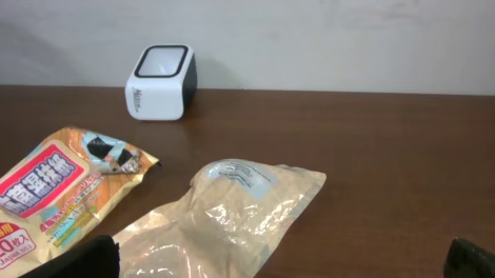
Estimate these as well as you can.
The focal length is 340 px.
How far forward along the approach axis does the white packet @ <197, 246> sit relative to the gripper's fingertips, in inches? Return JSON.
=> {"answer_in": 5.8}
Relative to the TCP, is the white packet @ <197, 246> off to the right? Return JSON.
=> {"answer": false}
